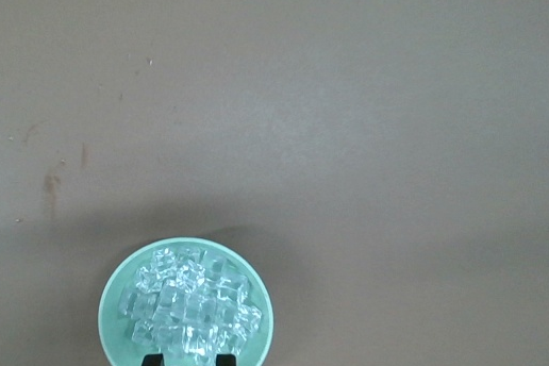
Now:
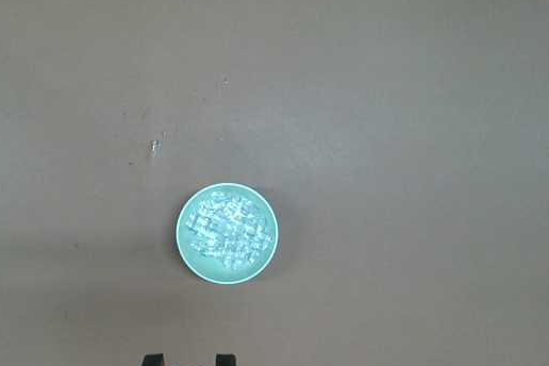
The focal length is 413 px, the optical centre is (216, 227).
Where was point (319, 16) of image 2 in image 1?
out of view
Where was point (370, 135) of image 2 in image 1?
[405, 115]
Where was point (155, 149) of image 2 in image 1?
[54, 191]
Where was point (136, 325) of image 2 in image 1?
out of view
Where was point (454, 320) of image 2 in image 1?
out of view
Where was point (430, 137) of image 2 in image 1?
[506, 103]
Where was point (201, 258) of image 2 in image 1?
hidden
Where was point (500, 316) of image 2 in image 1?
out of view
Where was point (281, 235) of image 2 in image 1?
[279, 298]
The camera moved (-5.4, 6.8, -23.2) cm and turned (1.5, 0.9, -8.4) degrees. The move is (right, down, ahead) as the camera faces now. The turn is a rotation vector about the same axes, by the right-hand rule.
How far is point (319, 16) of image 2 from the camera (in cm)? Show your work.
Same point in image 1: out of view, so can't triangulate
Estimated depth ≈ 56.4 cm
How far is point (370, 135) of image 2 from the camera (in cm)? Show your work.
Same point in image 1: (405, 115)
Lens distortion: small
Without the rotation = (405, 115) rotated by (-1.5, -0.9, 8.4) degrees = (409, 155)
Parallax in x = 409 - 370 = 39 px
Pixels from centre = 409 - 216 = 193 px
Depth = (focal length × move right - pixels from centre × move ahead) / parallax = (413 × (-5.4) - 193 × (-23.2)) / 39 = (-2230.2 - (-4477.6)) / 39 = 2247.4 / 39 = 57.6 cm
